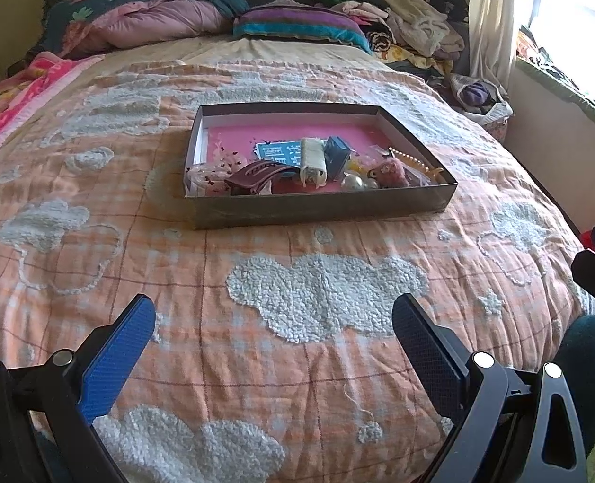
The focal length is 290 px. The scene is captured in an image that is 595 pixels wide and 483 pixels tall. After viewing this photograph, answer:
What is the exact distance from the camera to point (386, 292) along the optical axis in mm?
254

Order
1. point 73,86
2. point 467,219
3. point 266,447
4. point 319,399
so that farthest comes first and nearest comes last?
1. point 73,86
2. point 467,219
3. point 319,399
4. point 266,447

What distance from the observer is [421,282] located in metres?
0.26

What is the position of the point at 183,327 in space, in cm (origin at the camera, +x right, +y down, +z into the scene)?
(-8.5, 6.7, 20.3)

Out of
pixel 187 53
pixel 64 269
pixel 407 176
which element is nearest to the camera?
pixel 64 269

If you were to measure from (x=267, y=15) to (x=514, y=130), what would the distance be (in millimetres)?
1581

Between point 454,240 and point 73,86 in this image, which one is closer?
point 454,240

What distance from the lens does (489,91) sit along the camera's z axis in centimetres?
123.7

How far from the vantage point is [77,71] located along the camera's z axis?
0.67 metres

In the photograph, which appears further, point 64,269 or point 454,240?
point 454,240

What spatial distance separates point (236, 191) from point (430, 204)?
0.22m

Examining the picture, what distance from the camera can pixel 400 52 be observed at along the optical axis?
1.41m

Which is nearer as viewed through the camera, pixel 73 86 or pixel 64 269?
pixel 64 269

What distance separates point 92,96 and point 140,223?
499 mm

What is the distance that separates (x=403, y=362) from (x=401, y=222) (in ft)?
0.52

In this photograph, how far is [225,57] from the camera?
2.499ft

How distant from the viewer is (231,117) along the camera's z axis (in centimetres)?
40.4

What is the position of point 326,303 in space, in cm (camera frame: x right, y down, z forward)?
(2.5, 5.1, 23.7)

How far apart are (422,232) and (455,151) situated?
25.8 cm

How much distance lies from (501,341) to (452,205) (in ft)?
0.62

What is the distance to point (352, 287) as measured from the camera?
25.4 cm

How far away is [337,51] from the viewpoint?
94.7 centimetres

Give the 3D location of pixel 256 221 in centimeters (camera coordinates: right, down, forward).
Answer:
(-3.8, -1.9, 27.3)
